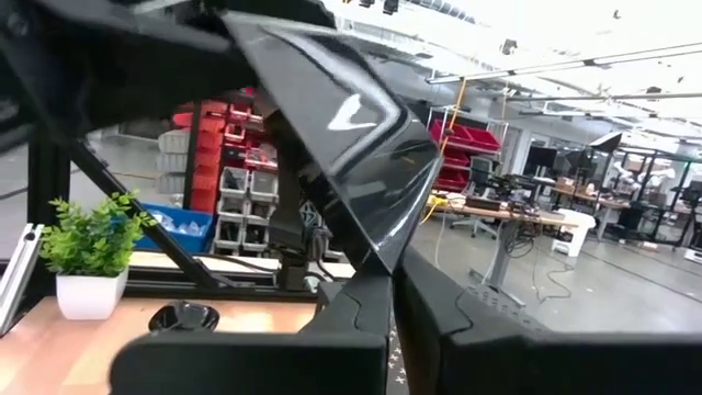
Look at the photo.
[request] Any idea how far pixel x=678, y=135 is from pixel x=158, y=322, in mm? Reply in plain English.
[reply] The vector from pixel x=678, y=135 to pixel x=158, y=322 has a length of 5675 millimetres.
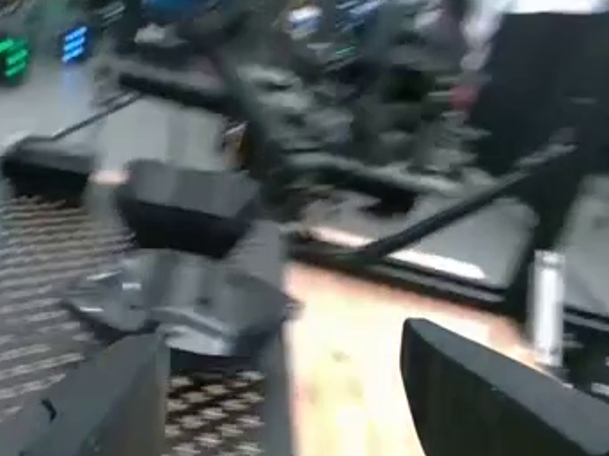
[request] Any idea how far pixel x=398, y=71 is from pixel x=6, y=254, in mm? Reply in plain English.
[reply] The vector from pixel x=398, y=71 to pixel x=6, y=254 has a length of 436 millimetres.
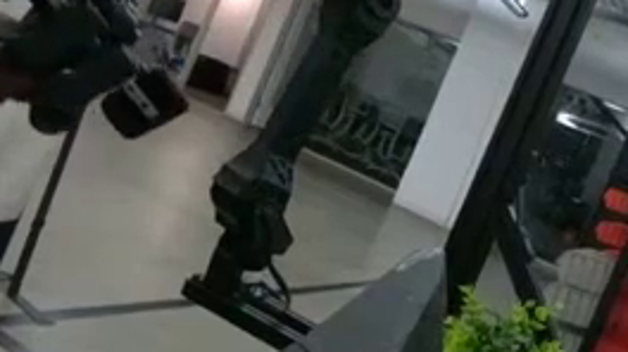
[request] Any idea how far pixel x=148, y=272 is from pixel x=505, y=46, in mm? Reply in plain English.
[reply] The vector from pixel x=148, y=272 to pixel x=505, y=46 has a length of 2565 millimetres.
